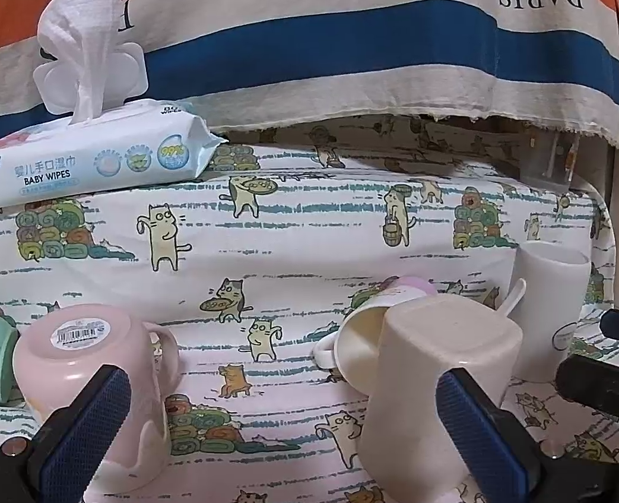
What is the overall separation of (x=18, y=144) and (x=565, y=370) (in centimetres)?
37.3

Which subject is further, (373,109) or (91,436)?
(373,109)

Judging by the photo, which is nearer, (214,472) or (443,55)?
(214,472)

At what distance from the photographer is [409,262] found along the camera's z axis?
0.33 metres

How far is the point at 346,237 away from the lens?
305mm

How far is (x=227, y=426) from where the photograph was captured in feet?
0.74

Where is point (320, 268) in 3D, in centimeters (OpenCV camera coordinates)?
(0.9, 1.4, 30.6)

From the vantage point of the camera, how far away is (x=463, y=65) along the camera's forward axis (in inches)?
10.84

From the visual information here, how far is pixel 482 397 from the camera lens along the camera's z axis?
91 millimetres

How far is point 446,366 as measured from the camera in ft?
0.47

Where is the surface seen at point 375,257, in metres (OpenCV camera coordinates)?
(0.058, 0.005, 0.317)

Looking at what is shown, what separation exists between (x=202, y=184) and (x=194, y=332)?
0.13 m

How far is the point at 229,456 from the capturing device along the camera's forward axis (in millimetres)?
200

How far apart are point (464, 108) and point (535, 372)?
0.793 ft

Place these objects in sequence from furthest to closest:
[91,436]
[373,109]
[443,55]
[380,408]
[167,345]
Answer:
[373,109] > [443,55] > [167,345] > [380,408] > [91,436]

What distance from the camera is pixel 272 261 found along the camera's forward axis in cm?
29.0

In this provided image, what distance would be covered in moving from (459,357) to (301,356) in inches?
7.57

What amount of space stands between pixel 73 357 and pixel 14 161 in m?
0.17

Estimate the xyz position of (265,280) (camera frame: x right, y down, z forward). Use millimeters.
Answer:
(-36, 23, 299)

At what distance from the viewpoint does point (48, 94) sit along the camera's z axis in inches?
9.75

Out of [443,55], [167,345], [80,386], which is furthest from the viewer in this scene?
[443,55]

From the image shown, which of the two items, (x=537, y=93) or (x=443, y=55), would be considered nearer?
(x=443, y=55)

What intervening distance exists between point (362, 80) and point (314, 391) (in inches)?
11.14
